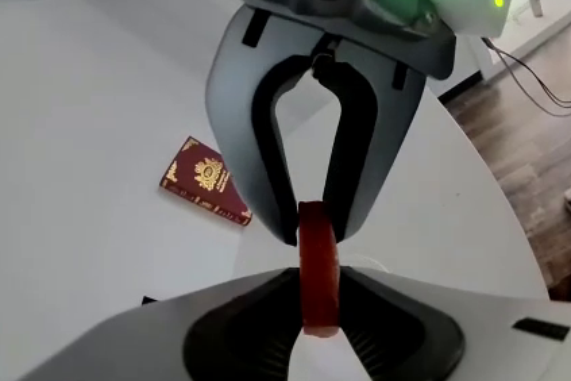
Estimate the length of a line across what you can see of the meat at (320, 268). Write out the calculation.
Real size ≈ 1.5 cm
Opposite edges: (300, 269), (340, 268)
Size in pixels = sqrt((340 - 300)^2 + (269 - 268)^2) = 40 px
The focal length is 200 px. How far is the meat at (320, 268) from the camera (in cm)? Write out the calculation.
Distance from the camera = focal length * real size / size in pixels = 200 * 1.5 / 40 = 7.5 cm
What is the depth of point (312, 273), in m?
0.071
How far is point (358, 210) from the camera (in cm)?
11.0
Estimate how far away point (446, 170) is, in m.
0.227
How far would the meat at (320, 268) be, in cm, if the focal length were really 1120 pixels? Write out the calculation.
Distance from the camera = focal length * real size / size in pixels = 1120 * 1.5 / 40 = 42.0 cm
